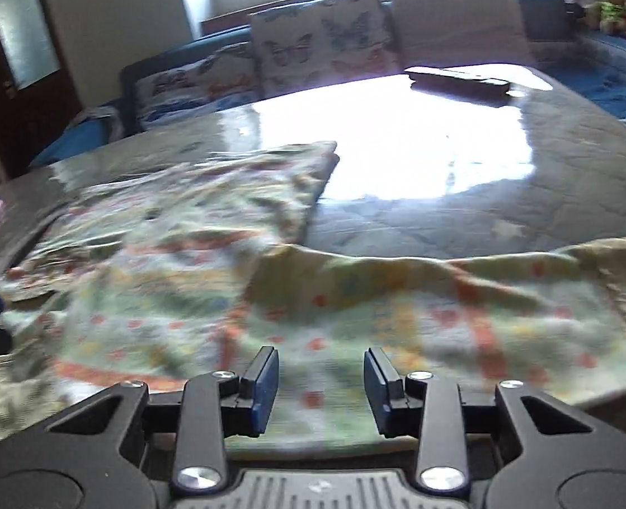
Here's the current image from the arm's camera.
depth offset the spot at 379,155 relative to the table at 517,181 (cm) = 8.3
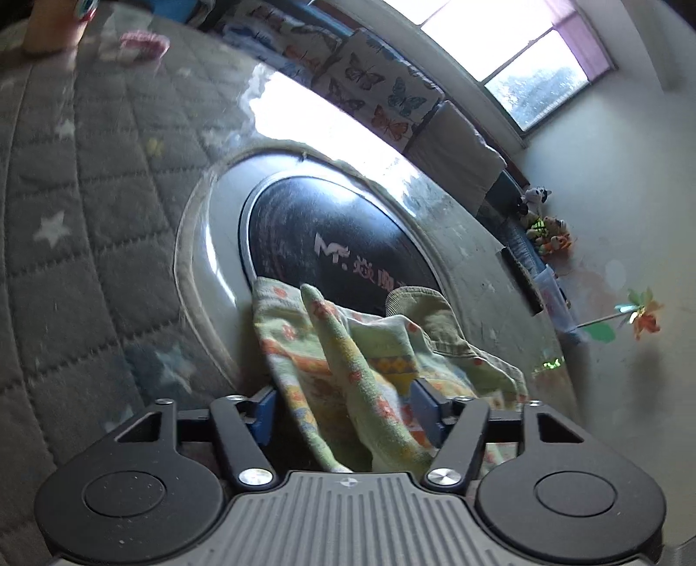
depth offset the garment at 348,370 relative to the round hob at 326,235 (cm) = -13.2
